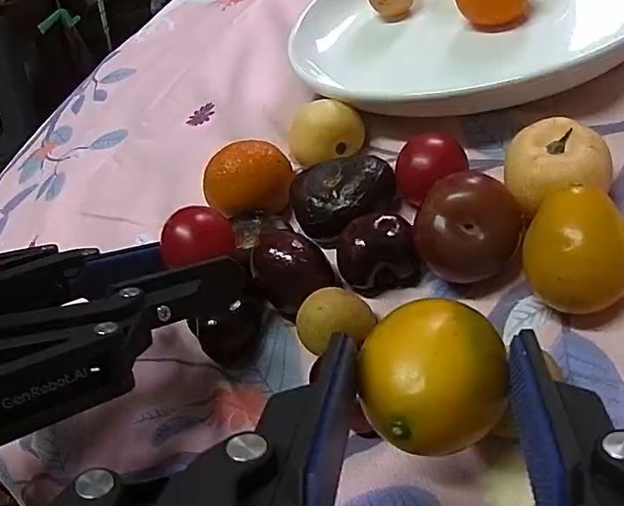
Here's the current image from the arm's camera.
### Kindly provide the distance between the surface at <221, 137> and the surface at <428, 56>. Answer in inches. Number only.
5.8

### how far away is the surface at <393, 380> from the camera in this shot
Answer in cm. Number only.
11.0

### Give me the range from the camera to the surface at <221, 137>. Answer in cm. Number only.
35.1

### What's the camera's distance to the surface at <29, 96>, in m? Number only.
1.969

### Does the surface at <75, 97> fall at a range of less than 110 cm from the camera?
Yes.

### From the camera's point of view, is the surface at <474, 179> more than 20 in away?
No.

